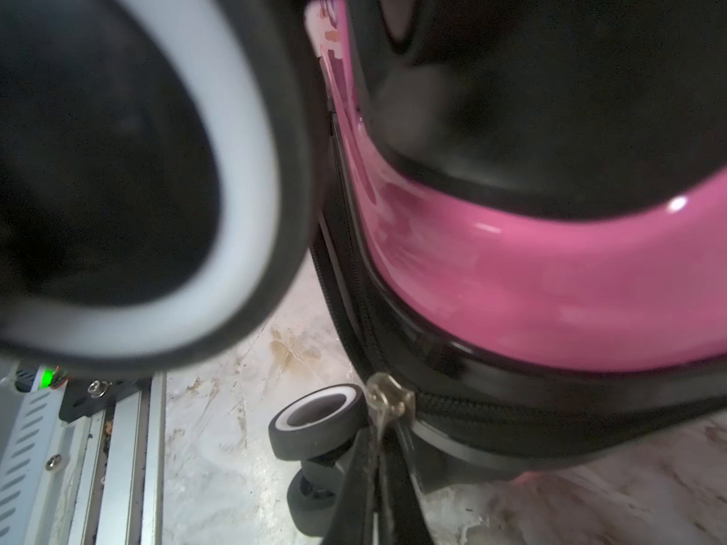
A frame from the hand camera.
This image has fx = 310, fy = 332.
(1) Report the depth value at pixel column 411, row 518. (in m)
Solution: Close to 0.062 m.
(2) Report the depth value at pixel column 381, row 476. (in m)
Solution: Close to 0.075 m.
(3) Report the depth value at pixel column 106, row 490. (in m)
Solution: Close to 0.226 m.
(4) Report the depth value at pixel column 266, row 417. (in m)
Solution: Close to 0.232 m.
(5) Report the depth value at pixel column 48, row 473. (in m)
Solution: Close to 0.243 m.
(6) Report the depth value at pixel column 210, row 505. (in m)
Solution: Close to 0.204 m.
